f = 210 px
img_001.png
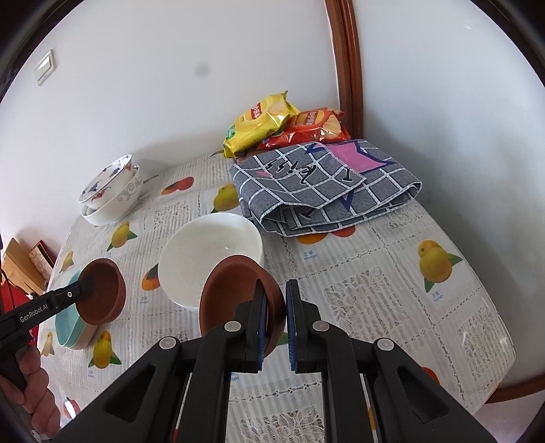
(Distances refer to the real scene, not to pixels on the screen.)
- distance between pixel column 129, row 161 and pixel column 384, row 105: 62.7 cm
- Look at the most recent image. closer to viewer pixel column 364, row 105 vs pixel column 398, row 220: Pixel column 398, row 220
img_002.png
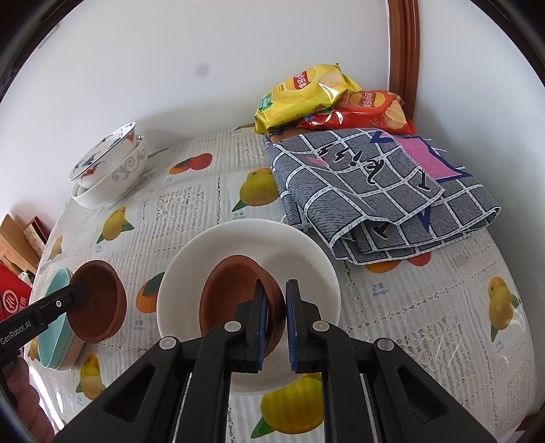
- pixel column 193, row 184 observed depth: 29.5 cm
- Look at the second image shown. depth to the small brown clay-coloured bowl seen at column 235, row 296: 12.0 cm
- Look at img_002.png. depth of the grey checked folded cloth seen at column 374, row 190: 20.2 cm
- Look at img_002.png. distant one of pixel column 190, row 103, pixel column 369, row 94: Pixel column 190, row 103
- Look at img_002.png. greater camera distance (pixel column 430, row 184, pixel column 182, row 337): Pixel column 430, row 184
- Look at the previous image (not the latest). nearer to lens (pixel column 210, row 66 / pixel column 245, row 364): Pixel column 245, row 364
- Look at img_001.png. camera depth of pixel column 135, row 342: 20.5 cm
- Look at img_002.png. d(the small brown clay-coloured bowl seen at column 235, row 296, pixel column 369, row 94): 38.5 cm
